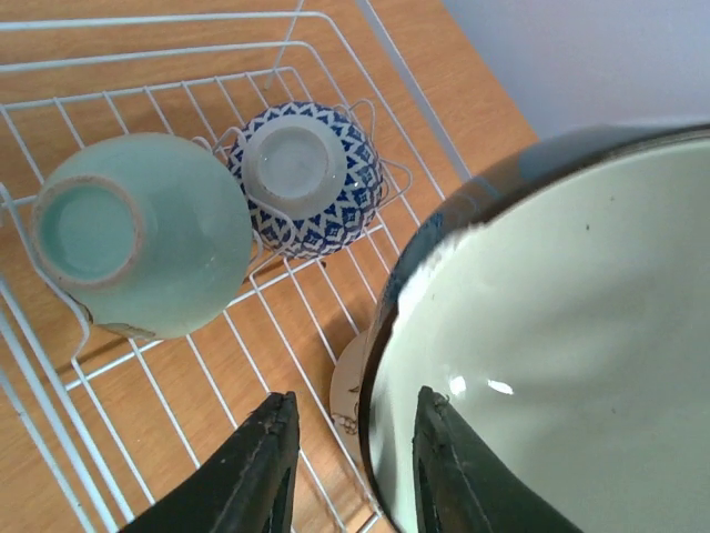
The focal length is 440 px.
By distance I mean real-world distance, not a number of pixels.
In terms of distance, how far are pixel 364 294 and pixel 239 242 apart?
0.166m

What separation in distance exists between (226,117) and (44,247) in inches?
8.51

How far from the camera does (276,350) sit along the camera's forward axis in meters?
0.326

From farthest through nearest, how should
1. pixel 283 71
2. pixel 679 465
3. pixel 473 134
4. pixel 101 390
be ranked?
pixel 473 134 > pixel 283 71 > pixel 101 390 > pixel 679 465

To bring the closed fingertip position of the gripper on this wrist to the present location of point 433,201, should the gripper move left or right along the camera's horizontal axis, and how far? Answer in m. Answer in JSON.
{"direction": "right", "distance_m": 0.089}

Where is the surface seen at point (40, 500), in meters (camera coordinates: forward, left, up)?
(0.229, 0.166, -0.126)

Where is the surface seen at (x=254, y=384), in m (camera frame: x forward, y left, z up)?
(0.309, 0.069, -0.086)

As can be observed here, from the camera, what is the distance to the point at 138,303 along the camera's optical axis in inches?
8.25

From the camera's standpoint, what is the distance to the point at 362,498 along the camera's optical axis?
1.057ft

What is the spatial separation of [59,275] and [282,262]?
17.6 centimetres

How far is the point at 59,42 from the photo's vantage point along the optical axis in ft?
1.046

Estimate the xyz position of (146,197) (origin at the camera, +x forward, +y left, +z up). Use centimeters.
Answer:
(20.2, 9.6, 3.1)

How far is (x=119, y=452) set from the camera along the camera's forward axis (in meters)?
0.253

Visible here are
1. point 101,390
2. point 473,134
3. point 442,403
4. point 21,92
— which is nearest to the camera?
point 442,403

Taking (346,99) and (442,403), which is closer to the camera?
(442,403)

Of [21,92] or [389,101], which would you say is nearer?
[21,92]

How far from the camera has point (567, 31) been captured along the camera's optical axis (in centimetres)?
60.9

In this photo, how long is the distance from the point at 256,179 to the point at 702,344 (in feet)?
0.768

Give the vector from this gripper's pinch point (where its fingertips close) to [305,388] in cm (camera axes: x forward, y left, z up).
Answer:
(23.3, 3.5, -6.0)

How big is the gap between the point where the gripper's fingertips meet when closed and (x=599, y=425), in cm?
9.1

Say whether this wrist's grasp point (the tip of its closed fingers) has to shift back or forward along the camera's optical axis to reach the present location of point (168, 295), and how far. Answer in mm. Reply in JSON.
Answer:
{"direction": "forward", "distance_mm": 120}

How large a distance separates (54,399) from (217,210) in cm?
14.6

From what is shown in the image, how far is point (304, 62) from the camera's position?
44.7cm

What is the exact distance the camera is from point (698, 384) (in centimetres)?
12.4

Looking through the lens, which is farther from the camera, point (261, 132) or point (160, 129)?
point (160, 129)

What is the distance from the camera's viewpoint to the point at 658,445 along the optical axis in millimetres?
131
